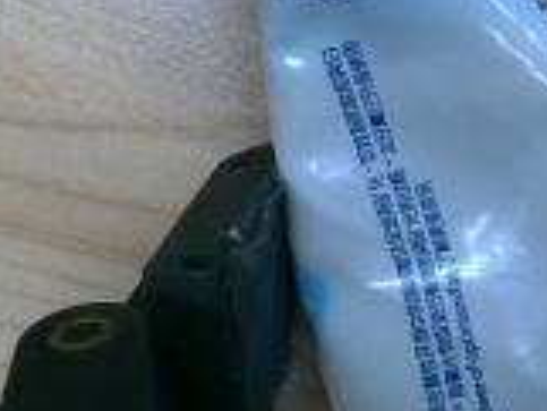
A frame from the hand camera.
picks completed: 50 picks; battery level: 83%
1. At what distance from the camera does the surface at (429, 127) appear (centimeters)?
6.7 cm
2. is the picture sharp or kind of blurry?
kind of blurry
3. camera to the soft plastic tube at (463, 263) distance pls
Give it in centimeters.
6.7 cm
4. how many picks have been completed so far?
50 picks have been completed so far.
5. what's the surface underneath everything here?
a light wood-grain surface
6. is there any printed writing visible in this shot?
yes, there's small dark blue printed text.
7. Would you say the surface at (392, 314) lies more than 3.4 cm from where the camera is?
Yes
